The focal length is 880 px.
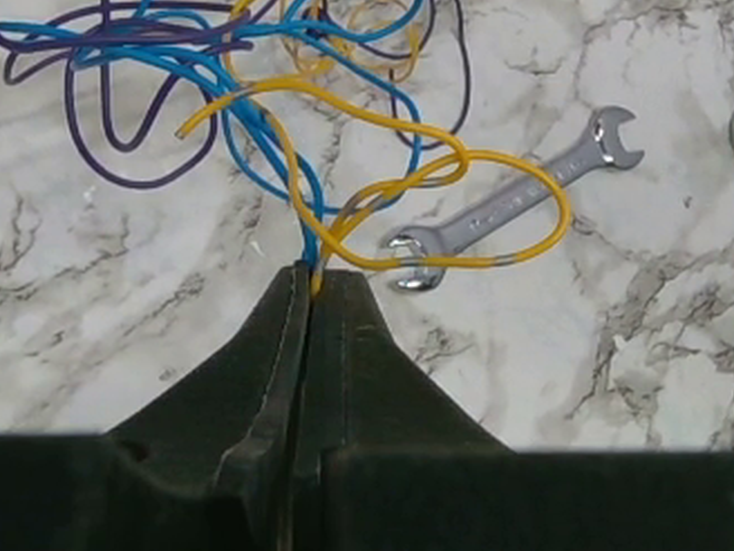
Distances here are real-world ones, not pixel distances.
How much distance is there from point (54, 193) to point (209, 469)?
0.22m

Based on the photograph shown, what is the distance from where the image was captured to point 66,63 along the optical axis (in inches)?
10.77

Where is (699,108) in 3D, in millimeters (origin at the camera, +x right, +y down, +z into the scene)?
(162, -81, 421)

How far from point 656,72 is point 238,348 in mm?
358

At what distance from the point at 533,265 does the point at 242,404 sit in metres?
0.28

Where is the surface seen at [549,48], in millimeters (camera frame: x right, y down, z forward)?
(80, -100, 378)

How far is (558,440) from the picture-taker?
1.144ft

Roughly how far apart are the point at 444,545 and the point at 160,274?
0.26 m

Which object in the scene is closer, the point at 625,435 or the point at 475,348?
the point at 475,348

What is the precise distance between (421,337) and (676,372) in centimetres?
13.1

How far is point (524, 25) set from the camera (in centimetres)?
37.4

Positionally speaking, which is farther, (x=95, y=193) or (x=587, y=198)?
(x=587, y=198)

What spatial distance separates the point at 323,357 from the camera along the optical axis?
102 mm

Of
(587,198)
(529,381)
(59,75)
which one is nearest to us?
(59,75)

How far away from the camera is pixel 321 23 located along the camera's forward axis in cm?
31.9

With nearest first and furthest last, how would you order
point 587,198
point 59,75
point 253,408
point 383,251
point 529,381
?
point 253,408 < point 59,75 < point 383,251 < point 529,381 < point 587,198

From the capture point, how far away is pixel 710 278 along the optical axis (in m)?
0.41

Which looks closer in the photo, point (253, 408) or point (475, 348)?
point (253, 408)

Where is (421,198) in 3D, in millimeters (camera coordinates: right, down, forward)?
(21, -30, 333)

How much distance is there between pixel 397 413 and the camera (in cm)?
8.5

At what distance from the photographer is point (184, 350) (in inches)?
11.04

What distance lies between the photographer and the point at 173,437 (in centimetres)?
7.9

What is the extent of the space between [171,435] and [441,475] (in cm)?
5.1
